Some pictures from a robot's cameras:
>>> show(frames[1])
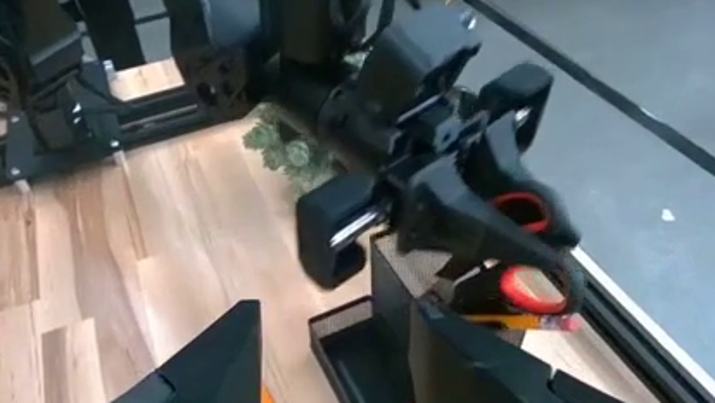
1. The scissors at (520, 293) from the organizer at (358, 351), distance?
14.3cm
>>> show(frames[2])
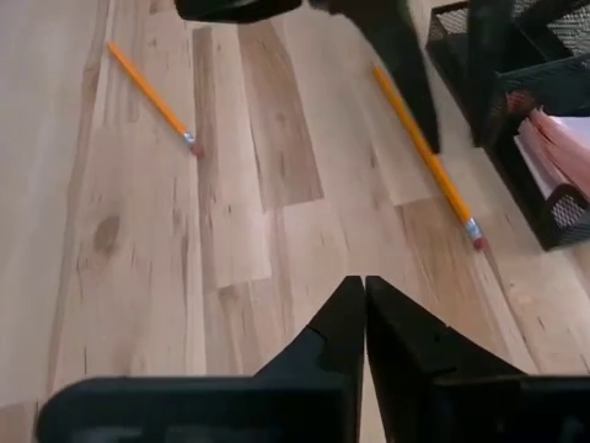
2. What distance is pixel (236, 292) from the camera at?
24.7cm
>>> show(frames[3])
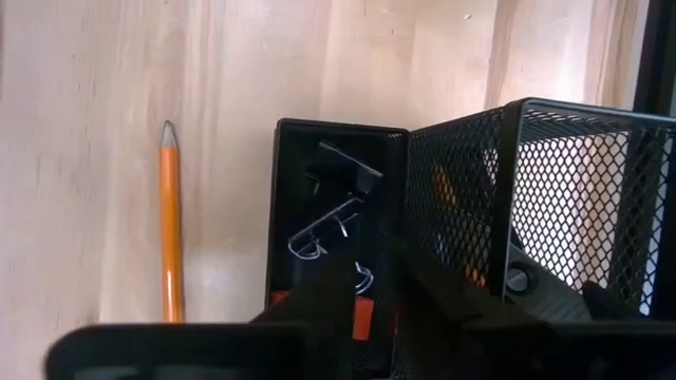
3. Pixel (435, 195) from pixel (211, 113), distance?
10.4cm
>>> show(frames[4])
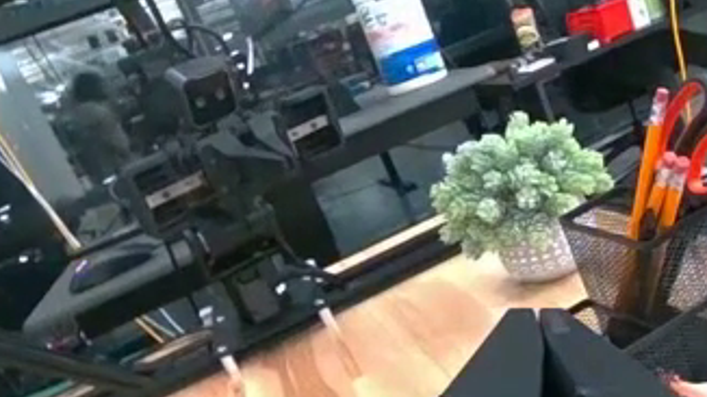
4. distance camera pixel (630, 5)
240.3cm
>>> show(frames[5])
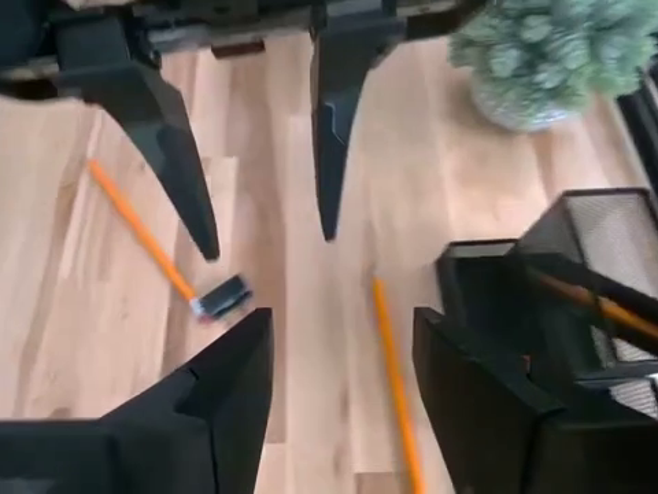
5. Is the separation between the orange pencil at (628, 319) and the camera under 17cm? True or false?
false
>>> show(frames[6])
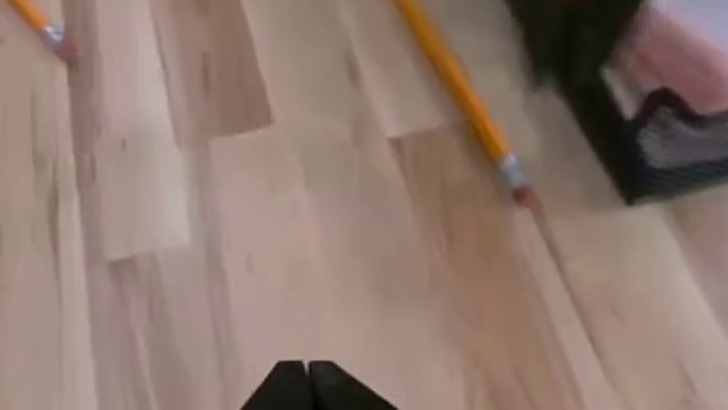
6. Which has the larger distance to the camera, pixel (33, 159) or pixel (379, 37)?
pixel (379, 37)
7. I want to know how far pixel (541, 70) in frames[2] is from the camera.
23.2cm
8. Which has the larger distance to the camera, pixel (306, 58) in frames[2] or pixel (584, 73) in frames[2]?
pixel (306, 58) in frames[2]
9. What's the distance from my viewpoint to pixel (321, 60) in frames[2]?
34.6cm
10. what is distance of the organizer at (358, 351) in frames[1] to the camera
41.1cm
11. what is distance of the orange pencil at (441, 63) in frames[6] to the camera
31.9cm
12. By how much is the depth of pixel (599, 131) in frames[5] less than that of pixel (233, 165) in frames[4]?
17.5cm
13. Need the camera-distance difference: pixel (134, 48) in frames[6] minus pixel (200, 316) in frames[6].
7.1cm
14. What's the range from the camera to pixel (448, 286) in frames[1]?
34.3cm
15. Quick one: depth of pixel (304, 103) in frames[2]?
32.3cm
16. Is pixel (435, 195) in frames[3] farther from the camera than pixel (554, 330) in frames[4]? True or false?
true
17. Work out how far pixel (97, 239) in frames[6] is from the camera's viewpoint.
26.6cm
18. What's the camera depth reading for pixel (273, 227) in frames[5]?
35.6cm
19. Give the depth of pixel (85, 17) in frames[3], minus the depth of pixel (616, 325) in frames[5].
-10.2cm
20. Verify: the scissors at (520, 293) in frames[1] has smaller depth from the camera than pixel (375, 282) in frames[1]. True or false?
true
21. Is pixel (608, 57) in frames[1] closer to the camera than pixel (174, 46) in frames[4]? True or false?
false
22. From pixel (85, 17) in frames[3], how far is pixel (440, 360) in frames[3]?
18.1cm
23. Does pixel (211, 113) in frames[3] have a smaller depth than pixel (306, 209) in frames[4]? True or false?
true
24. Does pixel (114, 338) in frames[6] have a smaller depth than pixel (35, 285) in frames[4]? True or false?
true
